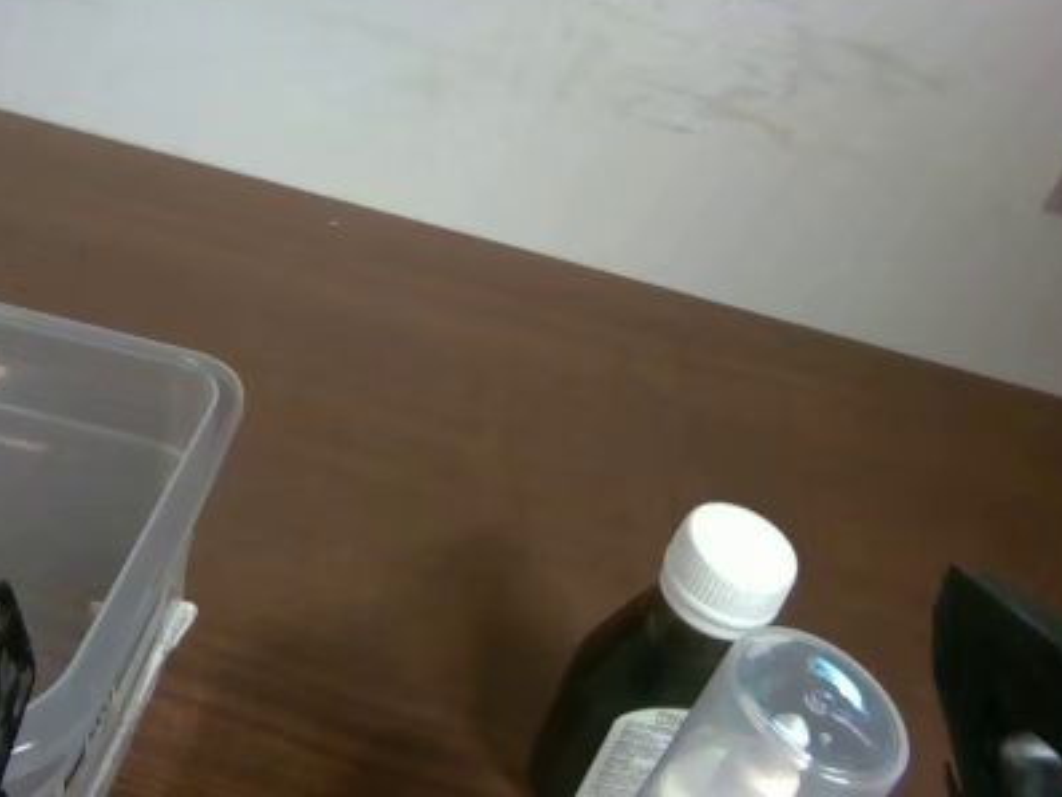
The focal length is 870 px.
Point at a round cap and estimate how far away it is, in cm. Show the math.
Pixel: (731, 565)
Edge pixels: (670, 543), (785, 601)
Apparent span = √((785 − 670)² + (601 − 543)²) = 129 px
Physical span ≈ 3.0 cm
Distance = focal length × physical span / apparent span = 870 × 3.0 / 129 = 20.2 cm
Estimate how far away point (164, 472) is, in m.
0.258
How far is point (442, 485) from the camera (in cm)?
38.7
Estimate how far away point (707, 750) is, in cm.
14.4
